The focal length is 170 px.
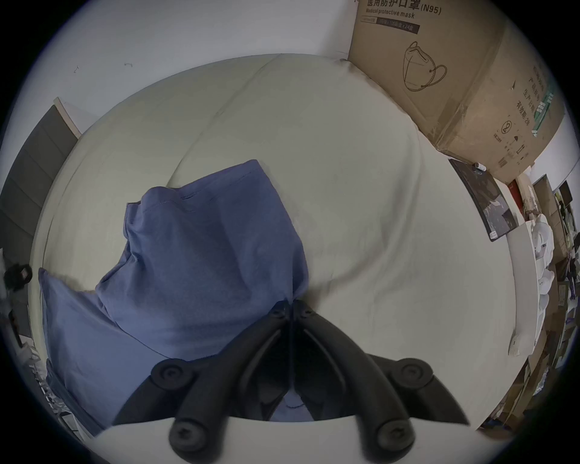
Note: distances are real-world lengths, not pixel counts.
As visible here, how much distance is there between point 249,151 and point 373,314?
0.197 meters

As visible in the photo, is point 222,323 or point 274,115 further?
point 274,115

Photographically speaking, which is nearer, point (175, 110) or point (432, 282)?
point (432, 282)

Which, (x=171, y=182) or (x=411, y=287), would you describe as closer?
(x=411, y=287)

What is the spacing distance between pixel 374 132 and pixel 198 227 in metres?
0.252

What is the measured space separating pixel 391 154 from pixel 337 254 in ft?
0.525

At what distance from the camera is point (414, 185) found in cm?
16.6

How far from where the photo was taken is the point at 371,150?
0.600 ft

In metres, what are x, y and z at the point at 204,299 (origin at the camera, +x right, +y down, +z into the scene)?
(-0.062, 0.048, 0.108)

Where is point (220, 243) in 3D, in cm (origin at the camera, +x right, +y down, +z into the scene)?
(-5.4, 0.9, 12.8)

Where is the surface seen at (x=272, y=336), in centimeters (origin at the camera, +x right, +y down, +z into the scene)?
(-0.8, 4.8, 7.0)

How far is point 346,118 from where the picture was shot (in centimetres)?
20.9

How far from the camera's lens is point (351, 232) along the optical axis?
140 mm

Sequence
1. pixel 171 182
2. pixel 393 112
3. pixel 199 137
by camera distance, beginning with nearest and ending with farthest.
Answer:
pixel 171 182
pixel 199 137
pixel 393 112

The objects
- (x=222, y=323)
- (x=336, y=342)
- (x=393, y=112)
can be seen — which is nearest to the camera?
(x=336, y=342)

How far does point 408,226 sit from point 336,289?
0.099m

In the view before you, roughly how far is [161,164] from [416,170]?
33.0cm

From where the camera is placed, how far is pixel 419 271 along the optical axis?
12.8cm

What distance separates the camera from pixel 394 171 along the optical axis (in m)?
0.172

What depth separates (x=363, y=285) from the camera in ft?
0.404

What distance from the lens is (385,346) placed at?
0.104m

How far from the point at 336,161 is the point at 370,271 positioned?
0.117 meters

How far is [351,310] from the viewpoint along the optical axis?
0.116m
